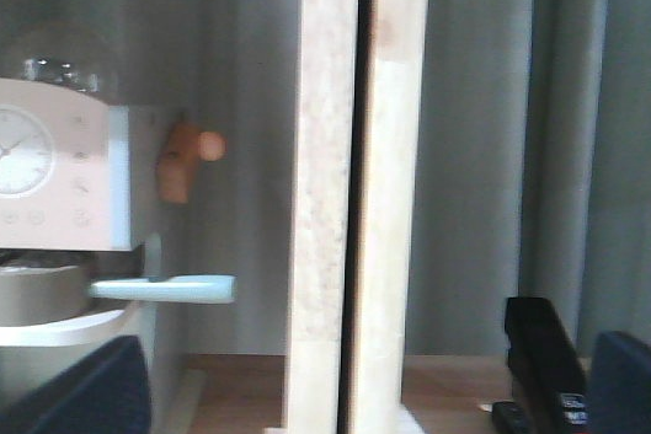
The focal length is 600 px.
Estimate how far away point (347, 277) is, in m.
0.23
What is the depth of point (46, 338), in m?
0.27
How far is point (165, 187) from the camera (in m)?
0.33
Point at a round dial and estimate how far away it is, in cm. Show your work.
Position in the image: (22, 148)
Edge pixels: (23, 112), (23, 194)
Apparent size = 194 - 112 = 82 px
Actual size ~ 3.6 cm
Depth = focal length * actual size / apparent size = 600 * 3.6 / 82 = 26.3 cm
